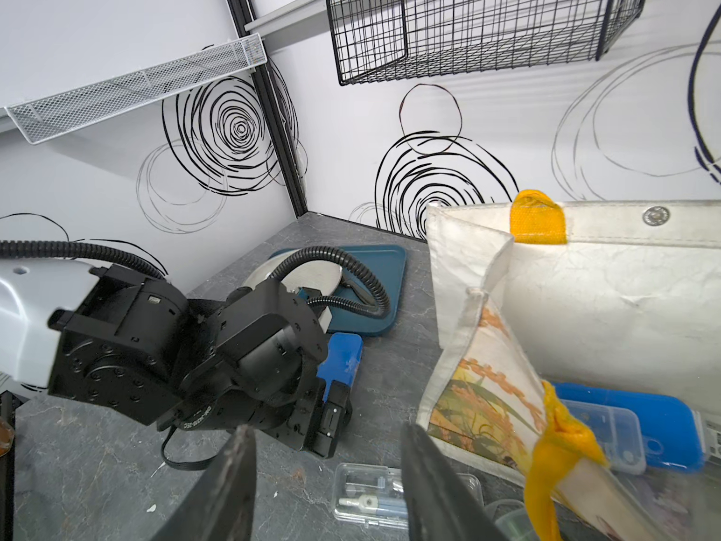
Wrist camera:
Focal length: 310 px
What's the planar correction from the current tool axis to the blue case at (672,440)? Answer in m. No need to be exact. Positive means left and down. -0.25, 0.13
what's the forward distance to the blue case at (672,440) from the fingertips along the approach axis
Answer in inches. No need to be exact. 4
